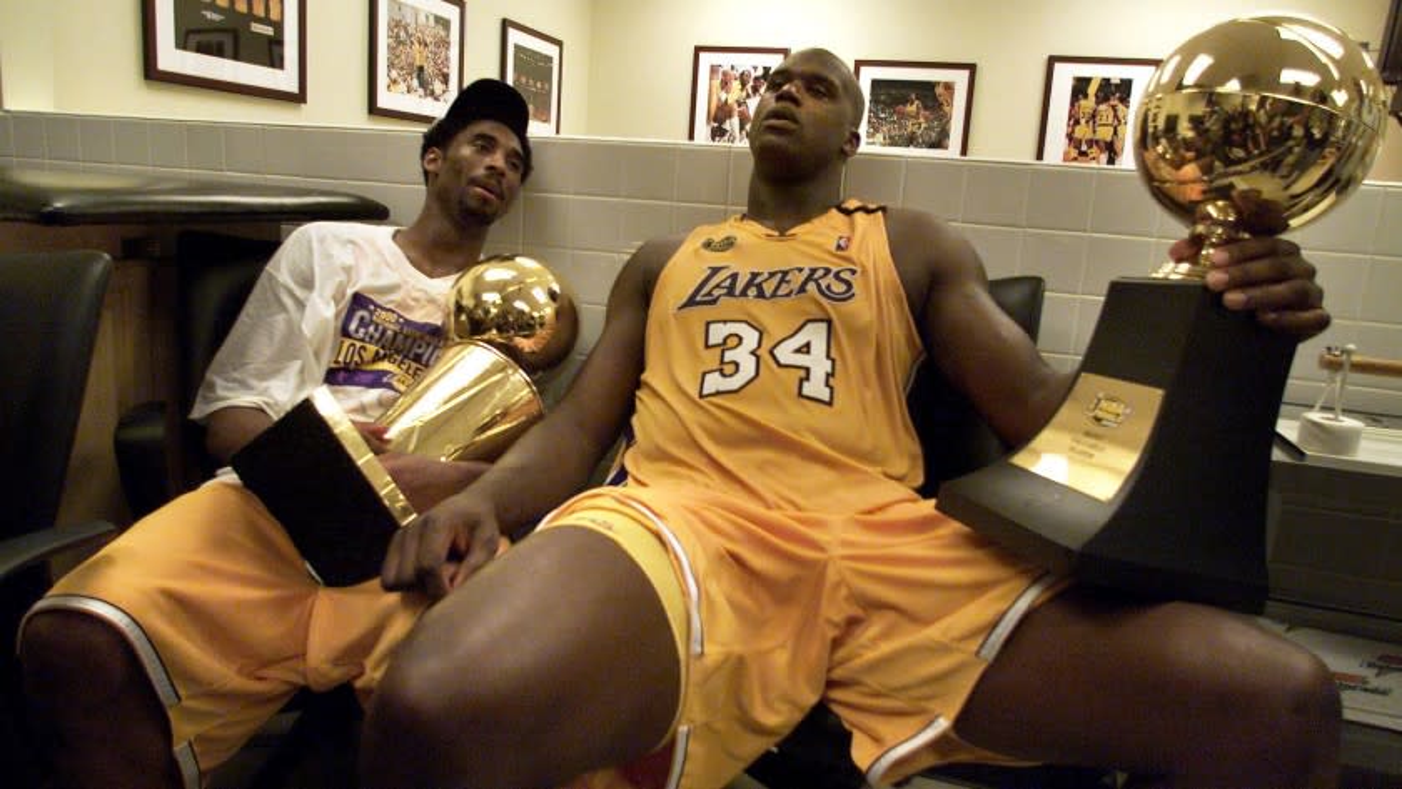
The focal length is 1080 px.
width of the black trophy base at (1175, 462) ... 1 ft
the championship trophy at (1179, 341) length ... 2 ft
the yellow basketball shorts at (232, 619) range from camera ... 4 ft
